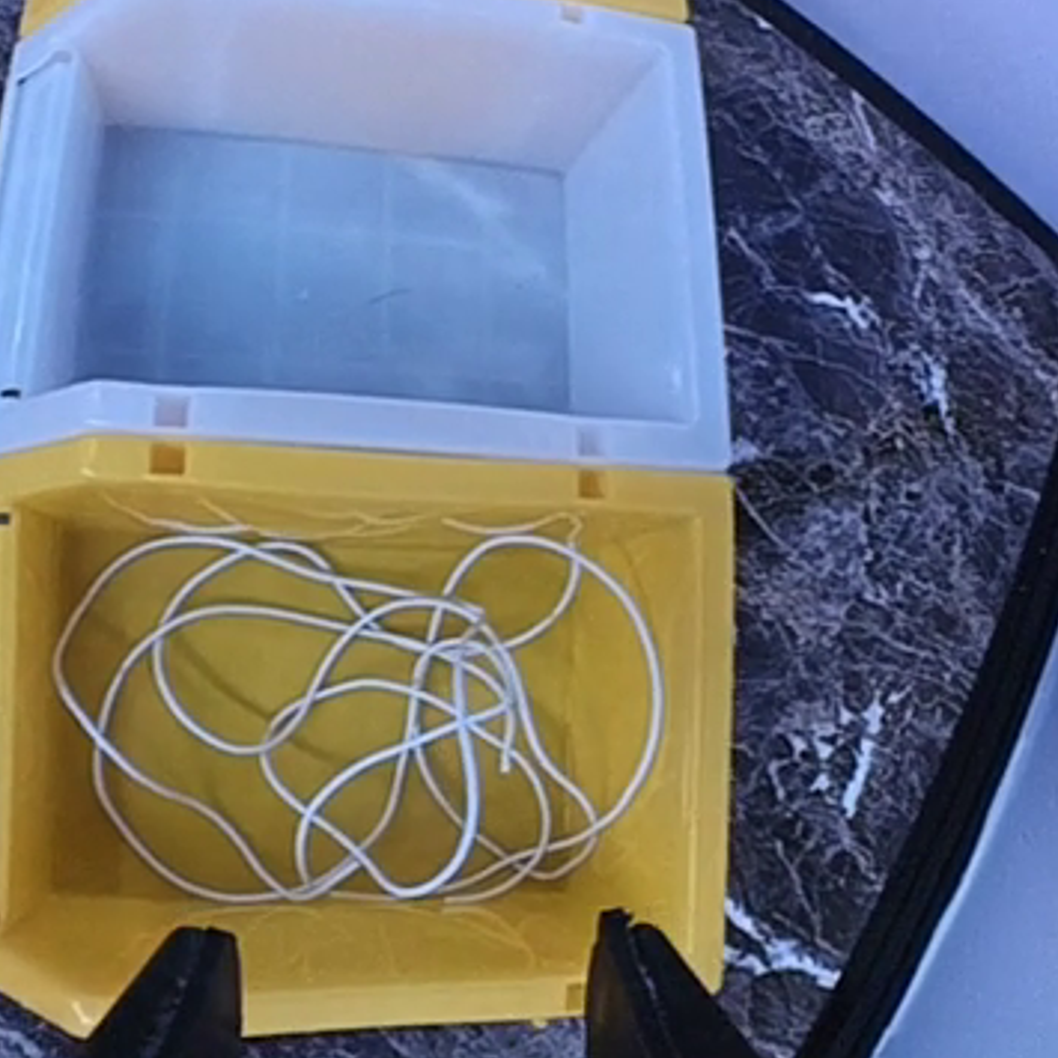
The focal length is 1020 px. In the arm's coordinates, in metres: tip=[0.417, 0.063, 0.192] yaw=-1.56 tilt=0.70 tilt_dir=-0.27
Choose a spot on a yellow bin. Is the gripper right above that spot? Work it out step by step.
Yellow bin: at (52, 907)
Where the gripper would land: (265, 792)
Error right in the picture ≈ -0.055 m
Error up in the picture ≈ -0.029 m
Picture right, in the arm's axes = (cos(yaw), sin(yaw)) = (cos(-1.56), sin(-1.56)) = (0.011, -1.000)
Picture up, in the arm's axes = (-sin(yaw), cos(yaw)) = (1.000, 0.011)
Move = error right × picture right + error up × picture up = -0.055 × (0.011, -1.000) + (-0.029) × (1.000, 0.011) = (-0.030, 0.055) m
New position = tip + move = (0.417, 0.063) + (-0.030, 0.055) = (0.387, 0.118) m
Length of the move = √((-0.030)² + 0.055²) = 0.063 m
Lined up (within 0.02 m)? 0.063 ≥ 0.02, so no
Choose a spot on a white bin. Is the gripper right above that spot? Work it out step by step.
White bin: at (341, 207)
Where the gripper would land: (265, 792)
Error right in the picture ≈ 0.019 m
Error up in the picture ≈ 0.168 m
Picture right, in the arm's axes = (cos(yaw), sin(yaw)) = (cos(-1.56), sin(-1.56)) = (0.011, -1.000)
Picture up, in the arm's axes = (-sin(yaw), cos(yaw)) = (1.000, 0.011)
Move = error right × picture right + error up × picture up = 0.019 × (0.011, -1.000) + 0.168 × (1.000, 0.011) = (0.168, -0.017) m
New position = tip + move = (0.417, 0.063) + (0.168, -0.017) = (0.585, 0.046) m
Length of the move = √(0.168² + (-0.017)²) = 0.169 m
Lined up (within 0.02 m)? 0.169 ≥ 0.02, so no
